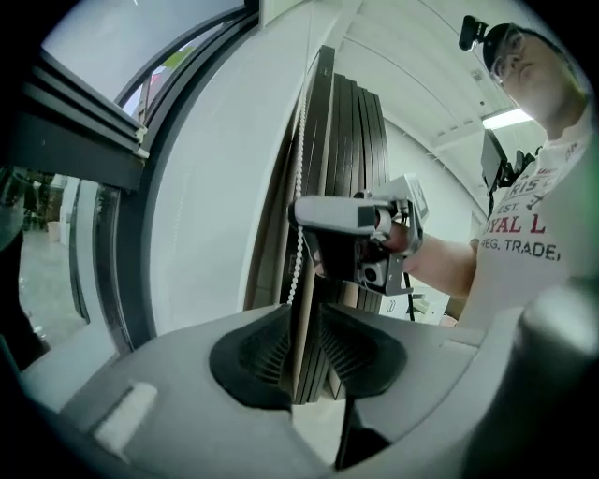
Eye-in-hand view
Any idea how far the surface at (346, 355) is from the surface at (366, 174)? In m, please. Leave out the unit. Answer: 0.579
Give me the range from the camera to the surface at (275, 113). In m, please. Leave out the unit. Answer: 0.267
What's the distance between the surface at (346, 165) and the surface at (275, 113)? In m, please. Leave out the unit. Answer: 0.313
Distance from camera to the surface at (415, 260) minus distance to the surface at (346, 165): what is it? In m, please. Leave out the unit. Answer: -0.308
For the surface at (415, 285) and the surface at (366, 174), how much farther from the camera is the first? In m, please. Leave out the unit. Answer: 0.678
